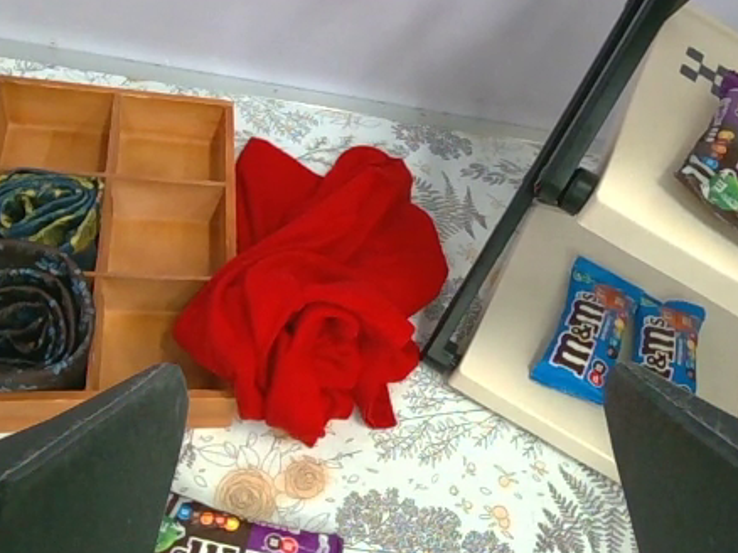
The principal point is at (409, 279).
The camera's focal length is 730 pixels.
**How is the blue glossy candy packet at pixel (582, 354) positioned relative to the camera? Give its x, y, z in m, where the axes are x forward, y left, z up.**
(0.553, -0.132, -0.058)

